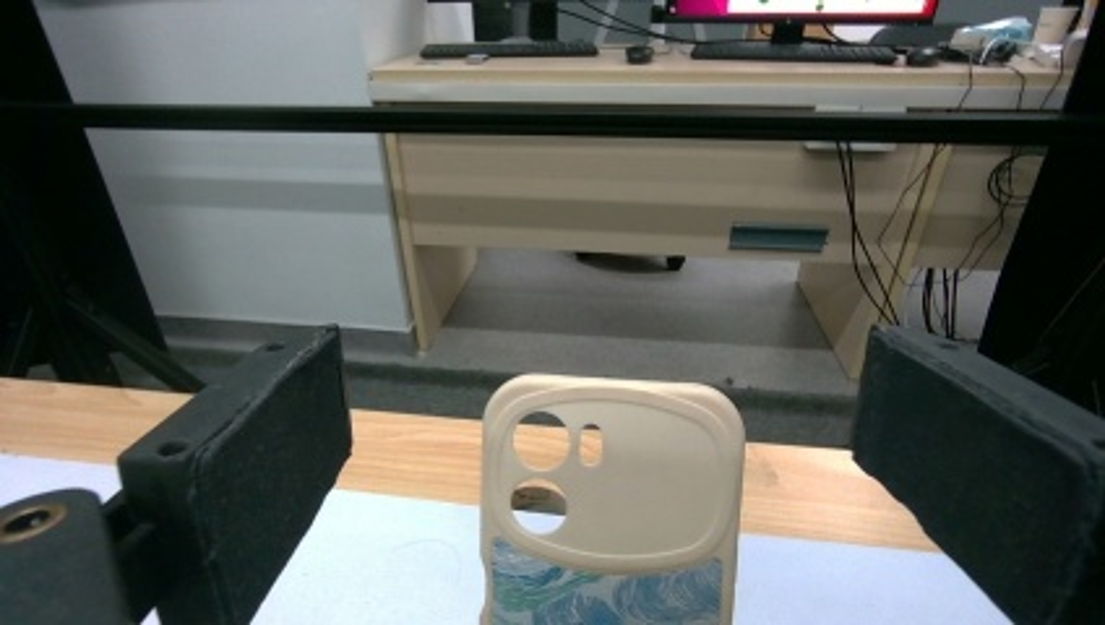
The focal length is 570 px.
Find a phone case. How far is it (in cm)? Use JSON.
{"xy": [613, 501], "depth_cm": 17.6}
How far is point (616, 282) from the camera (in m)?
1.978
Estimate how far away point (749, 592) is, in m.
0.284
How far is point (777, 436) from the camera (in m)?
1.305
